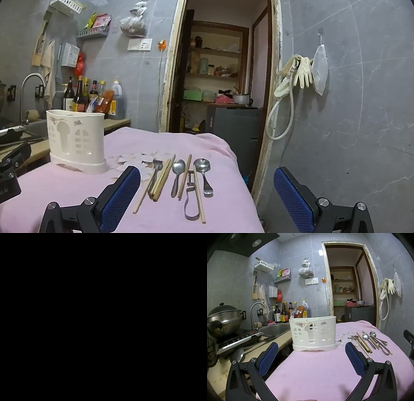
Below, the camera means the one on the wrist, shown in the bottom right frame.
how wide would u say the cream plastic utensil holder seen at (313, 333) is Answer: 17.5 centimetres
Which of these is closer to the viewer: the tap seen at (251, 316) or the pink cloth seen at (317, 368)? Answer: The pink cloth
